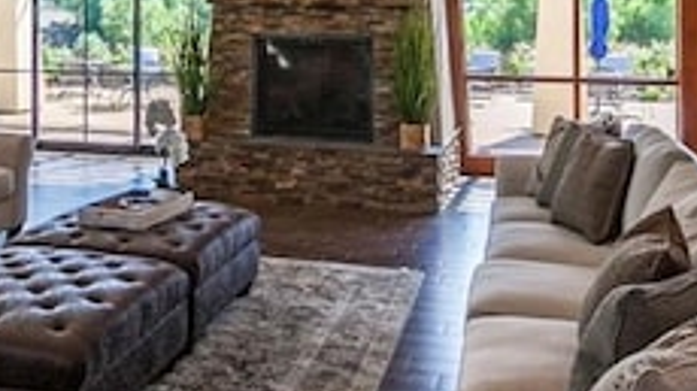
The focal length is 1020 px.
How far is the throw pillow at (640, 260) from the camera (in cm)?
237.9
